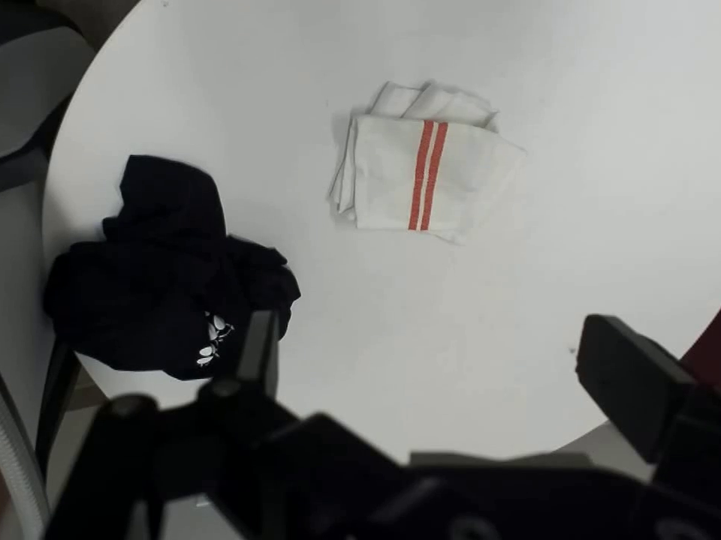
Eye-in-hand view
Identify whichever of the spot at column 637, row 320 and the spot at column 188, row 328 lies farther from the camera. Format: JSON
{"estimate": "spot at column 637, row 320"}
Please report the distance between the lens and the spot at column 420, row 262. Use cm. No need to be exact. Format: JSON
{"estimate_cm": 72}
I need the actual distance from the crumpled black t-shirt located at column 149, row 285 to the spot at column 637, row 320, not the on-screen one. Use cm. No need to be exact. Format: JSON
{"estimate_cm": 67}
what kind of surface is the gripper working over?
It's over a white tabletop with a curved edge.
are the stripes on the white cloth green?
No, they're red.
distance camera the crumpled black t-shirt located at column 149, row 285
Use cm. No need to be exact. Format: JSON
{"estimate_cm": 58}
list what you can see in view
A folded cloth, a crumpled dark garment, a table and parts of the black gripper.
